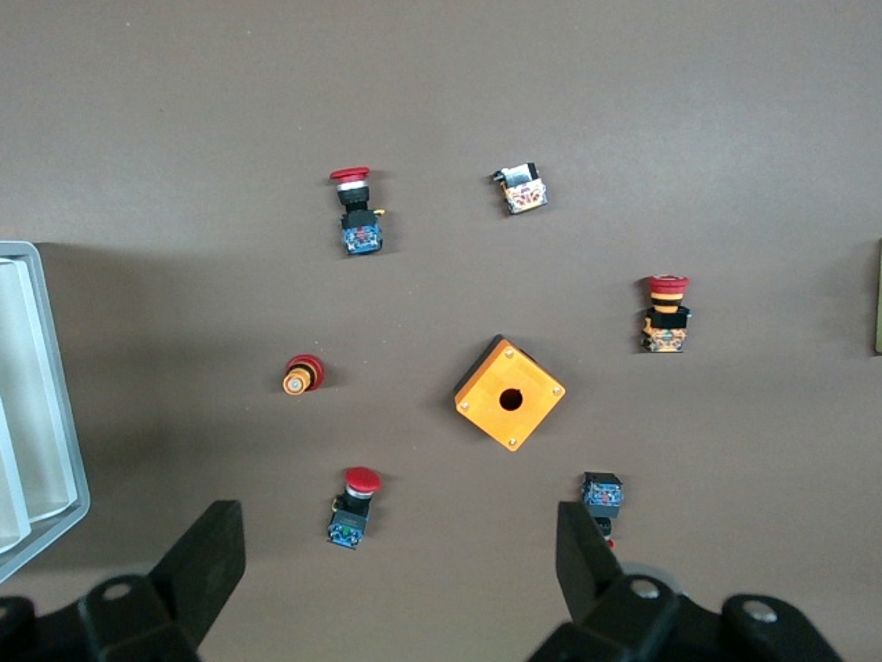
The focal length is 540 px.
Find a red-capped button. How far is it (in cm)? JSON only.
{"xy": [363, 479], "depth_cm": 54.5}
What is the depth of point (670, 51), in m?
0.50
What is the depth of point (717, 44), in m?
0.50
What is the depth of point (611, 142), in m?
0.51
